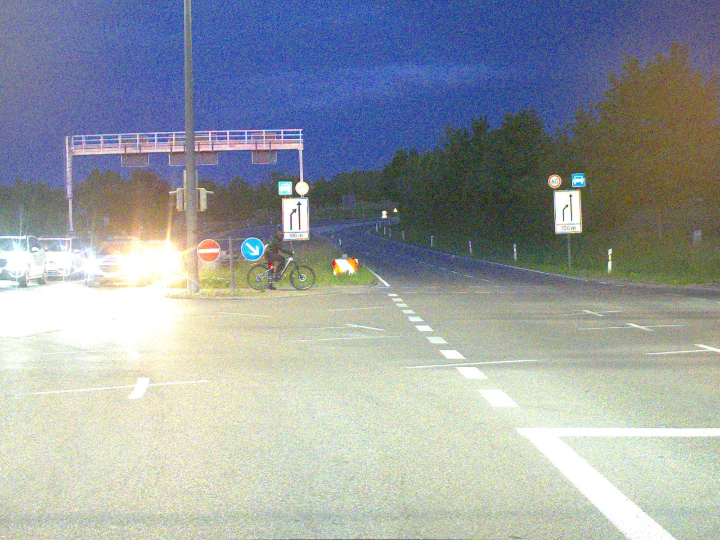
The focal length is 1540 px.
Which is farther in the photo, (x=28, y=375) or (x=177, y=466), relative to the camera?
(x=28, y=375)

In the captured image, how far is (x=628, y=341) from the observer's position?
23886 mm

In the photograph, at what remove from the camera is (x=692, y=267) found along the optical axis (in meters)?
57.4

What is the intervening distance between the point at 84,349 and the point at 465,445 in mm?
10995

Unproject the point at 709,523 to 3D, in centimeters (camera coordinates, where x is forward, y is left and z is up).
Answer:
(841, -190, -137)

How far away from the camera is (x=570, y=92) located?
7199 centimetres

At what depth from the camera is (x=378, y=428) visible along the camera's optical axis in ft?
41.5

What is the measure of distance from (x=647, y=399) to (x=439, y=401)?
2.08 metres

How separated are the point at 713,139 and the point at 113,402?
5790 cm

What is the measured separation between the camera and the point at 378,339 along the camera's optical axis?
23970mm

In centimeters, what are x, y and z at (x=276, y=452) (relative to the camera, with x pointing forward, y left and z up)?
(1110, 60, -131)

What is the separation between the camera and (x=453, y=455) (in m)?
11.0

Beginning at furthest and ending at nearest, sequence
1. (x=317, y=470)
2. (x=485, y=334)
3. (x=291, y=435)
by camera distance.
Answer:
(x=485, y=334) → (x=291, y=435) → (x=317, y=470)

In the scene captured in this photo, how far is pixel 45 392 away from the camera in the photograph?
15.6 metres

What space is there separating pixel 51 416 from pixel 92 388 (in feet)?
8.14

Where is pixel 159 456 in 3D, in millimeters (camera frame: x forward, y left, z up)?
(10936, 1421, -1316)

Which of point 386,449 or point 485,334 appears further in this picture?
point 485,334

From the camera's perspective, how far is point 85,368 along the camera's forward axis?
18.4m

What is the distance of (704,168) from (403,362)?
51.7 m

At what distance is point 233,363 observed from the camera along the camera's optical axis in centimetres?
1934

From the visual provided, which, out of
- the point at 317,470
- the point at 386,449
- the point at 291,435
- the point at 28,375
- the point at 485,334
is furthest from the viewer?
the point at 485,334

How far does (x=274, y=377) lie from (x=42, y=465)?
22.9ft

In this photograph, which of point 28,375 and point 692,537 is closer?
point 692,537
